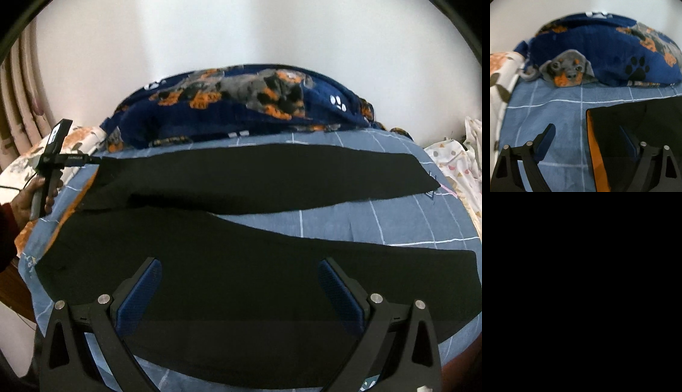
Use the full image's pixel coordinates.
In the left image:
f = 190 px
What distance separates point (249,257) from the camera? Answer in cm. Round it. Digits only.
20
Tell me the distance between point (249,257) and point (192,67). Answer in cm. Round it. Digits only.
57
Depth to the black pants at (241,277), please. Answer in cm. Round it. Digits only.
18
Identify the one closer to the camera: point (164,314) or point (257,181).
point (164,314)
